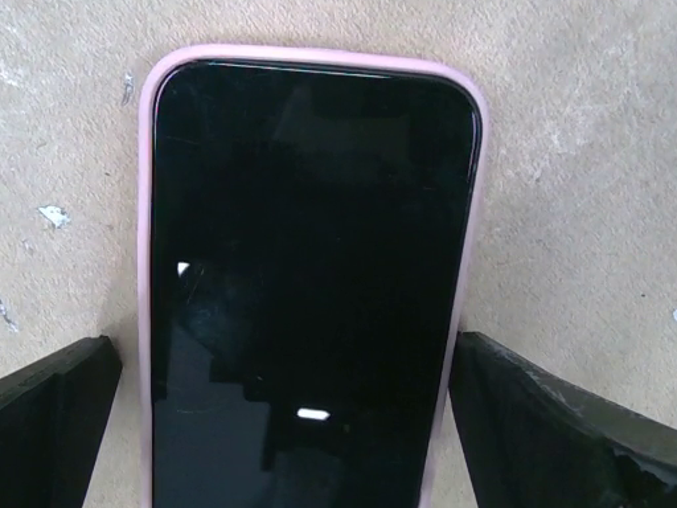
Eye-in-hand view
How far does the pink case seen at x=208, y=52 sit to either side of the jaws (cm)?
Left by 1.5 cm
Check whether the phone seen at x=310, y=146 sits less than 10 cm away from the jaw tips.
[A] Yes
[B] No
[A] Yes
how far forward must the claw go to be level with the pink case
[A] 3.3 cm
[B] 6.5 cm
[C] 12.7 cm
[D] 24.9 cm
[A] 3.3 cm
